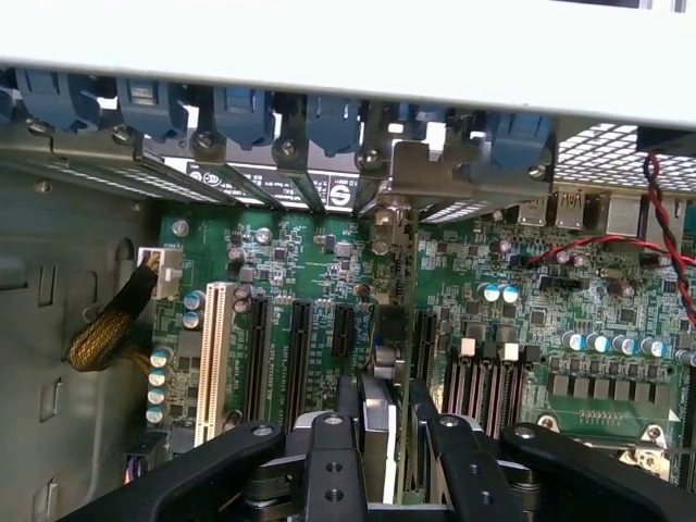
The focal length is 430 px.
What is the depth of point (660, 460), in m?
0.216
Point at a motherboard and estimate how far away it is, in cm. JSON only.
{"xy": [563, 345], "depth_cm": 21.7}
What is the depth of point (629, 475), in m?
0.084
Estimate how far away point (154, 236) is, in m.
0.222
